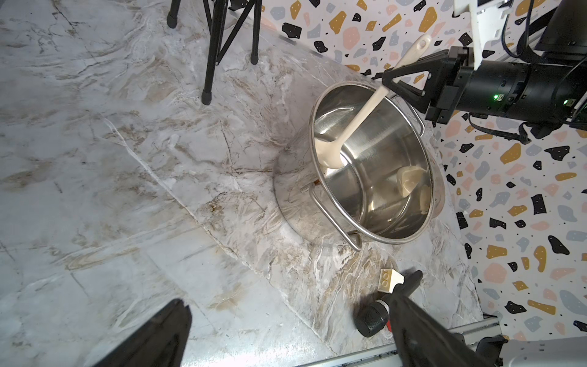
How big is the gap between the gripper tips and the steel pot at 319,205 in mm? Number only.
207

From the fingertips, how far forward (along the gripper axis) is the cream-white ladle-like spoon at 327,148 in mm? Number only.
338

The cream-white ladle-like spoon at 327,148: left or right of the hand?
right

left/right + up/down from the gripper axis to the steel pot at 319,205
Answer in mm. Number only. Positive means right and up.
42, -63

